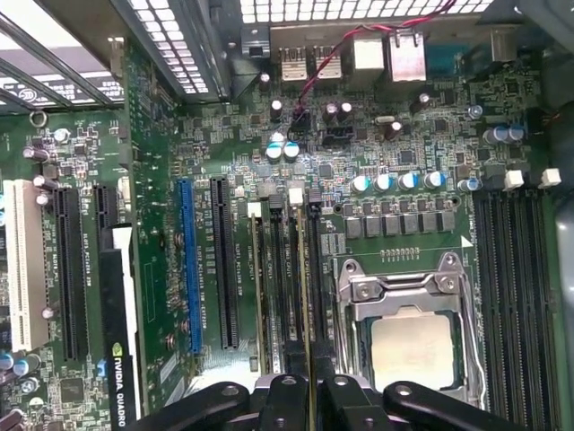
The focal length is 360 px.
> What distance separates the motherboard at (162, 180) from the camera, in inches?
Its depth is about 6 inches.
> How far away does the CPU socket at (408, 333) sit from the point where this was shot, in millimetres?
The depth is 188 millimetres.
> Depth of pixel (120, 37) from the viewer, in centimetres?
The depth is 12 centimetres.
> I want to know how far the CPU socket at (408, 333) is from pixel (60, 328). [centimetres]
Straight line: 19 centimetres.
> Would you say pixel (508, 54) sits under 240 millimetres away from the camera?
Yes.
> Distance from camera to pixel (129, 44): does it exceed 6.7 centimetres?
Yes.
